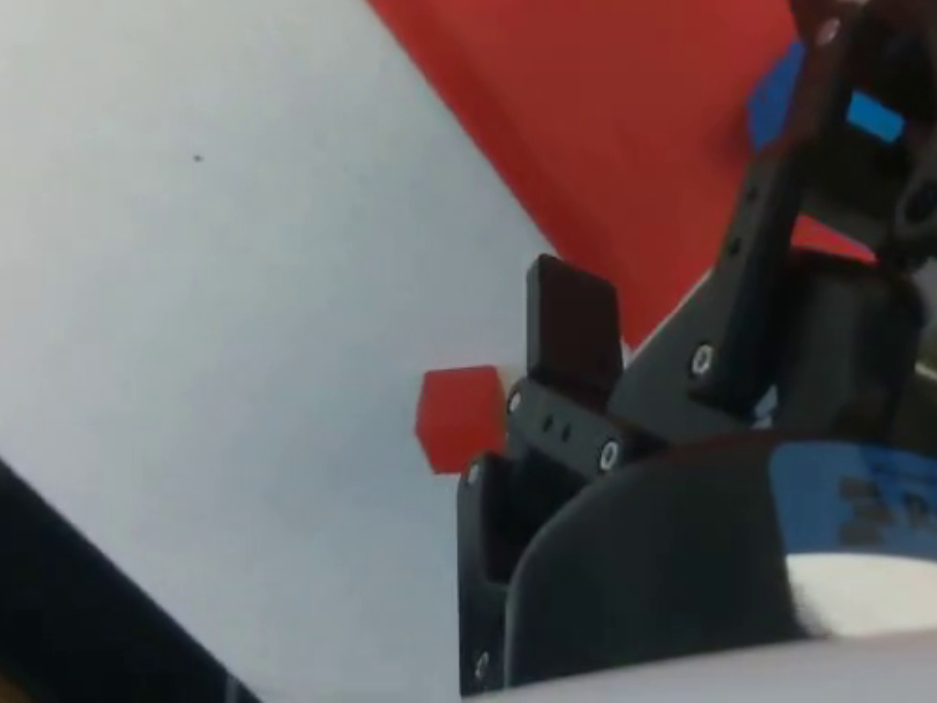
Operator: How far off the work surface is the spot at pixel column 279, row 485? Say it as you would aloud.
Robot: Zero inches.
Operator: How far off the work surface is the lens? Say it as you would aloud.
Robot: Twelve inches.
